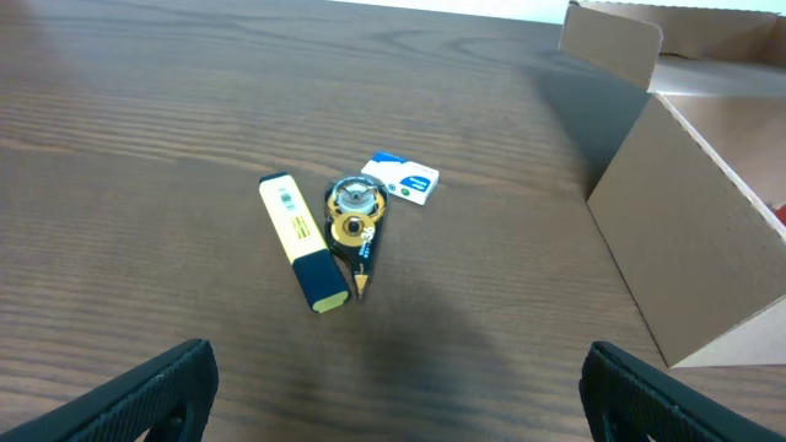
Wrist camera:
the correction-tape dispenser at (x=354, y=215) horizontal side vs hand: Left
side shift to align with the yellow highlighter at (x=301, y=240): Left: 5.9 centimetres
measured fingertip distance to the small white-blue eraser at (x=399, y=178): 21.6 centimetres
